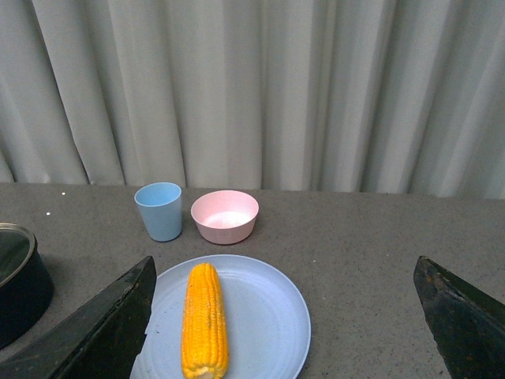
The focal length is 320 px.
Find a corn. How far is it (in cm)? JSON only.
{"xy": [203, 341], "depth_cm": 33.0}
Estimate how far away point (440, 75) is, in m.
0.586
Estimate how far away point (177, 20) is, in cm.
55.2
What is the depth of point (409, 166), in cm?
67.1
